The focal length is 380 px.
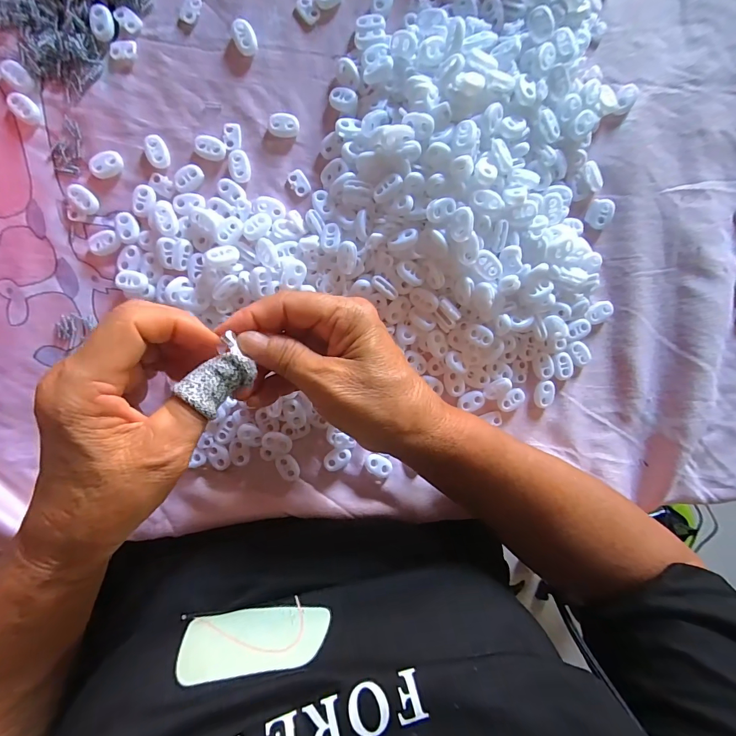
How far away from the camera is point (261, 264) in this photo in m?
0.274

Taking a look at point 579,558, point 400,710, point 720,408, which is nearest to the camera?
point 400,710

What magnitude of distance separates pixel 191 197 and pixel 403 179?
154mm

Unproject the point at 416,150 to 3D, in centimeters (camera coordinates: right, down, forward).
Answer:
(3.2, -14.4, 24.9)

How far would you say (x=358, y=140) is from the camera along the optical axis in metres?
0.270

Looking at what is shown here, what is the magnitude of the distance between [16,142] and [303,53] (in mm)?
213

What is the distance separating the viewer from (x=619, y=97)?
0.283 meters

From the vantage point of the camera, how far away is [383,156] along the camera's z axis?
25.5 cm

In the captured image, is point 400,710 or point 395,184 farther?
point 395,184

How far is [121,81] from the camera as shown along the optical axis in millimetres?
268

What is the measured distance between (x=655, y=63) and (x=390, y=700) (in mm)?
450

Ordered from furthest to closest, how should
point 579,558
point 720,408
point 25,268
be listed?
1. point 720,408
2. point 25,268
3. point 579,558

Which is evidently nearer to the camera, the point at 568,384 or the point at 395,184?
the point at 395,184

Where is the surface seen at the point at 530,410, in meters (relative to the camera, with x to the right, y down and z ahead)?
(0.132, 0.035, 0.307)

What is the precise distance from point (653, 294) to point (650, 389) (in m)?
0.077

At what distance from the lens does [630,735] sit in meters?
0.164

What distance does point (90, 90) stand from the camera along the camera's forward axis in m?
0.267

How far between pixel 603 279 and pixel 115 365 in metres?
0.334

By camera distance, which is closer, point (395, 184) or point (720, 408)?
point (395, 184)

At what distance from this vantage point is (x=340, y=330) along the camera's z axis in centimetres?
21.1

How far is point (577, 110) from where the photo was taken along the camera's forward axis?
10.66 inches

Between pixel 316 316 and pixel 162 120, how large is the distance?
202 millimetres

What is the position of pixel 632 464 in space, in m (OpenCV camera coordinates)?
(0.219, 0.080, 0.313)
